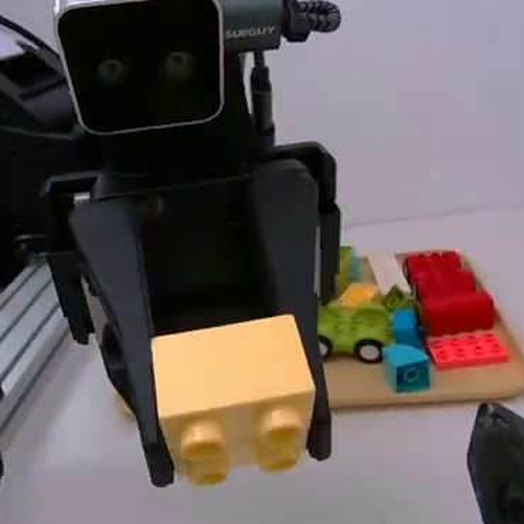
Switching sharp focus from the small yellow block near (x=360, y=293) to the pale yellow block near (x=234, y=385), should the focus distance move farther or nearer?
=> nearer
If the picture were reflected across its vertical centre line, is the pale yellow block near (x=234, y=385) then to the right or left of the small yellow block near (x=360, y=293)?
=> right
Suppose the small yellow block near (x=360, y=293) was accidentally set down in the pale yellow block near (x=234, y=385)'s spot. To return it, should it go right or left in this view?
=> right
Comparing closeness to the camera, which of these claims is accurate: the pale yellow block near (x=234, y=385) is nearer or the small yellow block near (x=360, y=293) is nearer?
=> the pale yellow block is nearer
